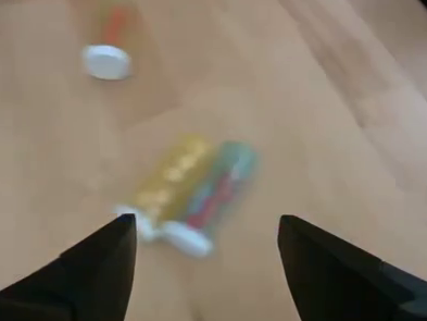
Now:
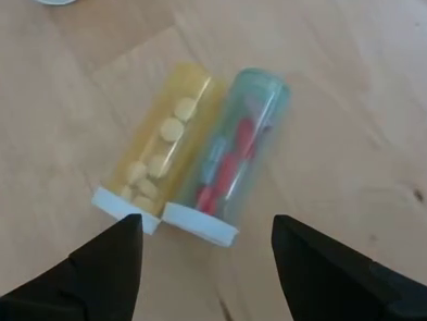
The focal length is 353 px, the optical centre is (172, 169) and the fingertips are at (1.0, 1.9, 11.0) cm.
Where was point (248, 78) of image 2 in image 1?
[229, 147]
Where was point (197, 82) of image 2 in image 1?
[194, 145]
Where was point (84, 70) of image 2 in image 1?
[118, 127]
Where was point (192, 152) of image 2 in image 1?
[186, 192]
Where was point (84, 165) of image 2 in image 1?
[108, 191]
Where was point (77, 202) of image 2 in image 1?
[100, 215]
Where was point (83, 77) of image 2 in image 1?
[117, 132]
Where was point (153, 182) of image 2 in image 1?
[156, 206]
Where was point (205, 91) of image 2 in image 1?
[200, 152]
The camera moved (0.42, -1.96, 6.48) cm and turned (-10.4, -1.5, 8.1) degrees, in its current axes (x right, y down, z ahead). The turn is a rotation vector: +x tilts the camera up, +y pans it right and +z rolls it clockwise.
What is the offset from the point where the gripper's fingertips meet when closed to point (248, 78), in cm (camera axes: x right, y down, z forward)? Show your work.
Match in image 1: (229, 147)
Lens distortion: small
With the camera's turn undone = (229, 147) rotated by (10.4, 1.5, -8.1) degrees = (232, 72)
Disparity in x = 232 - 248 = -16 px
Pixels from centre = 232 - 172 = 60 px
Depth = (focal length · move right - pixels from centre · move ahead) / disparity = (353 · 0.42 - 60 · 6.48) / (-16) = (148.26 - 388.8) / (-16) = -240.54 / (-16) = 15.0 cm
Right of the camera = (x - centre x) · depth / focal length = (248 - 172) · 15.0 / 353 = 3.2 cm
Down from the camera = (y - centre y) · depth / focal length = (78 - 169) · 15.0 / 353 = -3.9 cm
From the fingertips = (right, down, depth) - fingertips = (3.2, -3.9, 15.0) - (1.0, 1.9, 11.0) = (2.2, -5.8, 4.0) cm
Between the fingers? no
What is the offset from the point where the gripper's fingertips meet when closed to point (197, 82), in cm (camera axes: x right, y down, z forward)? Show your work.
Match in image 1: (194, 145)
Lens distortion: small
With the camera's turn undone = (194, 145) rotated by (10.4, 1.5, -8.1) degrees = (196, 76)
Disparity in y = 76 - 82 = -6 px, too small to triangulate
Depth ≈ 14.8 cm
Right of the camera = (x - centre x) · depth / focal length = (197 - 172) · 14.8 / 353 = 1.0 cm
Down from the camera = (y - centre y) · depth / focal length = (82 - 169) · 14.8 / 353 = -3.6 cm
From the fingertips = (right, down, depth) - fingertips = (1.0, -3.6, 14.8) - (1.0, 1.9, 11.0) = (0.0, -5.5, 3.8) cm
Between the fingers? no
